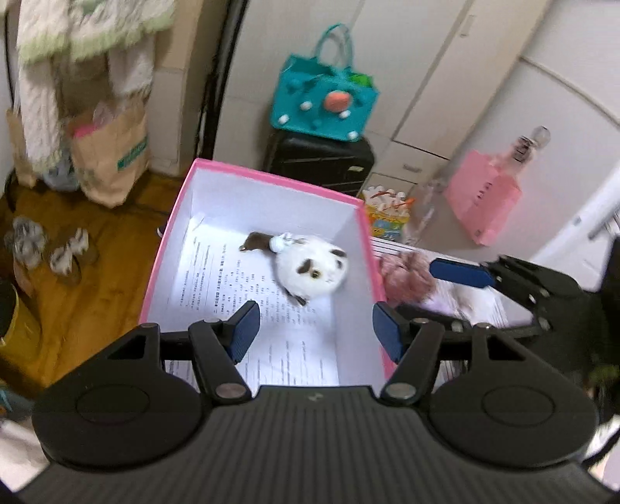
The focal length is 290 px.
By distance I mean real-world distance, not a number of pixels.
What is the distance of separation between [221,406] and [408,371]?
47mm

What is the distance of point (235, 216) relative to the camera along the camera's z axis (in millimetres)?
355

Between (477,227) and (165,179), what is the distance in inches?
53.10

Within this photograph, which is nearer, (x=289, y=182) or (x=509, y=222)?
(x=289, y=182)

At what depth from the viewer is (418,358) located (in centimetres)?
7.4

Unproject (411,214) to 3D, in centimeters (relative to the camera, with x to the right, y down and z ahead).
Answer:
(47.7, -12.2, 134.2)

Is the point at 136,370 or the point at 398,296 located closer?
the point at 136,370

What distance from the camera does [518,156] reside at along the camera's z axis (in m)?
0.82

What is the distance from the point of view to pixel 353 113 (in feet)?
2.69

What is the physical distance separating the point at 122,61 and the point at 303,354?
104.2cm

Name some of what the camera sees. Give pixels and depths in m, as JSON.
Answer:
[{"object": "brown paper bag", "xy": [112, 155], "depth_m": 0.762}, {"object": "black suitcase", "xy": [321, 159], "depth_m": 0.900}, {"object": "pink box", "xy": [271, 178], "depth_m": 0.315}, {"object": "pink bag", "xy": [482, 197], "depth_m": 0.944}, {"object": "white plush toy", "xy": [310, 267], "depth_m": 0.313}, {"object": "teal tote bag", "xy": [323, 104], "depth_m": 0.779}]

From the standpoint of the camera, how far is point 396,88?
0.94 meters

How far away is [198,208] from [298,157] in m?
0.59

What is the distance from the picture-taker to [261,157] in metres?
1.13

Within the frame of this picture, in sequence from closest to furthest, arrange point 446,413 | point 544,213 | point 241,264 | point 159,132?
point 446,413 < point 241,264 < point 544,213 < point 159,132

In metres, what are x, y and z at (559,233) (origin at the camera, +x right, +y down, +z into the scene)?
(0.776, -0.020, 0.663)

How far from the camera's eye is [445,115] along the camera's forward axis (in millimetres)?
1040

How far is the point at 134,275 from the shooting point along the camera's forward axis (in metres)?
0.92
